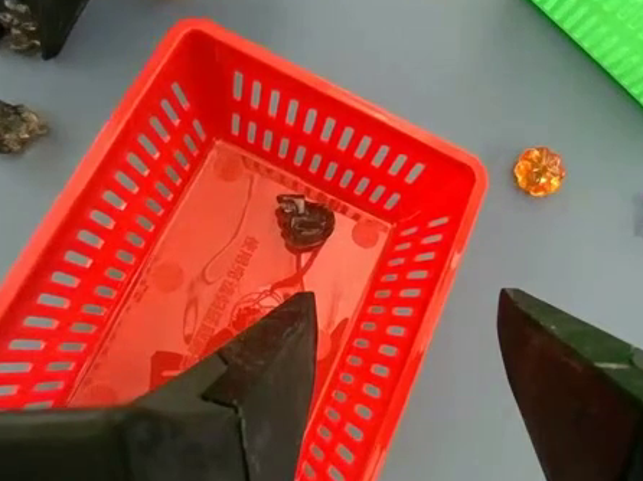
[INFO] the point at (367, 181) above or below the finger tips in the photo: above
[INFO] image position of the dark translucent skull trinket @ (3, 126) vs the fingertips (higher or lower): higher
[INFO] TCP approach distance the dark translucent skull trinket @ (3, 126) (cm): 7.9
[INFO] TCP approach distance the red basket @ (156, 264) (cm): 7.1
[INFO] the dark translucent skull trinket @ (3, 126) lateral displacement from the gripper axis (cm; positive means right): -14.3
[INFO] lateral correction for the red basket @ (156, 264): left
